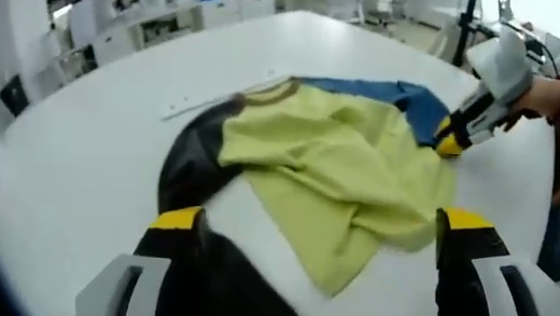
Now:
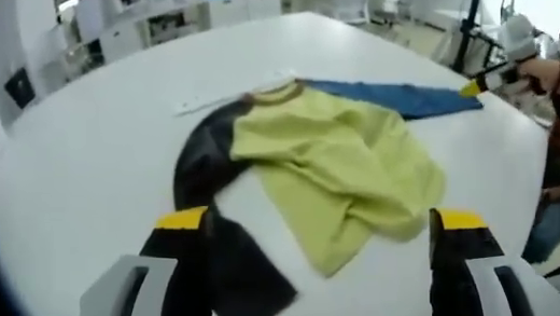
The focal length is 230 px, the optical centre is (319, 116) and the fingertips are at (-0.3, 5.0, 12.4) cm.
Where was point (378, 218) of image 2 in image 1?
[386, 227]
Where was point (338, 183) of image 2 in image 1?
[340, 189]
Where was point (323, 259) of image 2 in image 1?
[325, 276]
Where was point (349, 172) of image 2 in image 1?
[351, 175]
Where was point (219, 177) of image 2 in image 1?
[207, 184]
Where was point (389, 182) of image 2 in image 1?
[395, 185]
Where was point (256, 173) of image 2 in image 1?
[248, 179]
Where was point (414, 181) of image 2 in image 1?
[422, 183]
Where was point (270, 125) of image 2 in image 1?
[263, 126]
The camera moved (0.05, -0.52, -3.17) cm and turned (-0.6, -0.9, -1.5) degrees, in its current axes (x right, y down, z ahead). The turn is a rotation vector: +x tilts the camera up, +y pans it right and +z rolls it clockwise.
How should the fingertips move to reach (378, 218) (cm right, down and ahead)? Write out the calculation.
In image 1: (386, 227)
Lens distortion: too large to triangulate
Depth ~ 24.6 cm
Right of the camera ~ 6.9 cm
Down from the camera ~ 12.1 cm
From the fingertips = (right, down, depth) - fingertips = (6.9, 12.1, 24.6) - (-0.3, 5.0, 12.4) = (7.2, 7.1, 12.2) cm
Between the fingers? no
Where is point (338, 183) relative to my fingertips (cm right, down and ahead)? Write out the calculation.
In image 1: (340, 189)
Lens distortion: small
Corrected for the turn = (340, 189) rotated by (0.6, 0.9, 1.5) degrees = (342, 187)
Parallax in x = 342 - 338 = 4 px, too small to triangulate
Depth ~ 27.4 cm
Right of the camera ~ 2.3 cm
Down from the camera ~ 8.3 cm
From the fingertips = (right, down, depth) - fingertips = (2.3, 8.3, 27.4) - (-0.3, 5.0, 12.4) = (2.6, 3.3, 15.0) cm
Between the fingers? no
